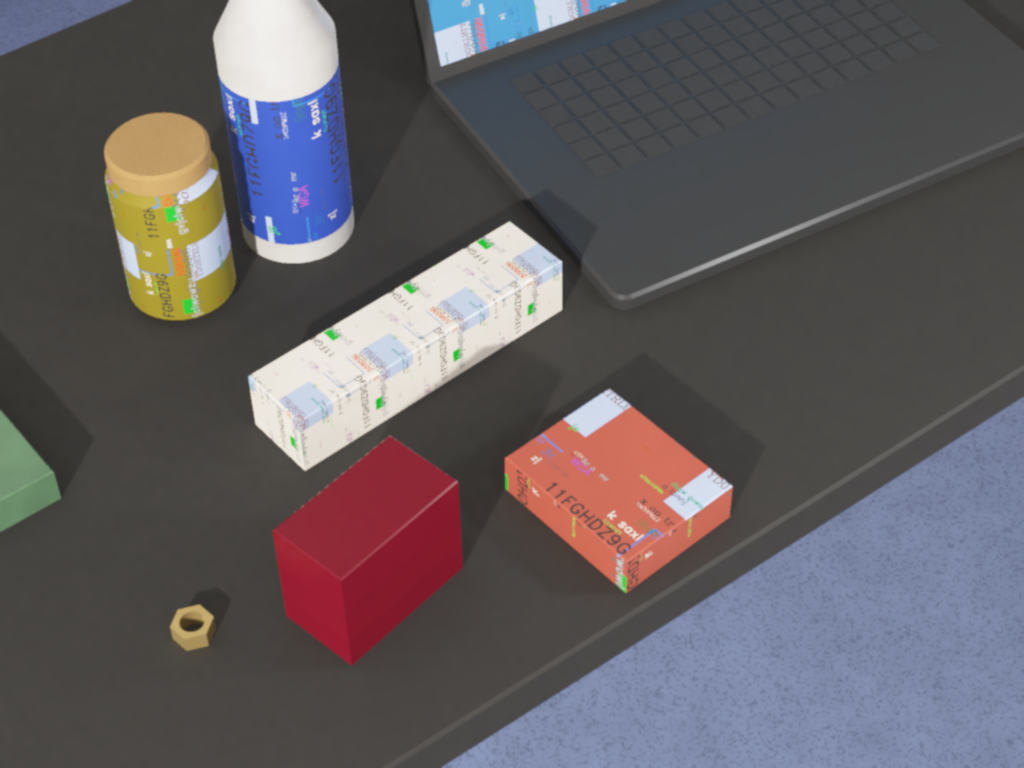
Operator: I'd like the distance from the camera to the block at <369, 548>. Report lengths in mm. No need to be exact. Answer in JSON.
Robot: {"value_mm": 966}
Operator: I'd like the distance from the camera to point <858, 198>. Report lengths in mm. No need to be exact. Answer in JSON.
Robot: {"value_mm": 1221}
Operator: I'd like the distance from the camera to point <561, 222>. Report lengths in mm. No need to be exact. Answer in JSON.
Robot: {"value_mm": 1210}
Operator: I'd like the distance from the camera to point <232, 595>. Report lengths in mm. No need to be exact. Answer in JSON.
Robot: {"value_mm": 1036}
Operator: I'd like the distance from the camera to the box at <618, 489>. Report lengths in mm. No need to be exact. Answer in JSON.
Robot: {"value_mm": 1046}
Operator: I'd like the distance from the camera to the nut at <189, 619>. Report lengths in mm. No need to be exact. Answer in JSON.
Robot: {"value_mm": 1021}
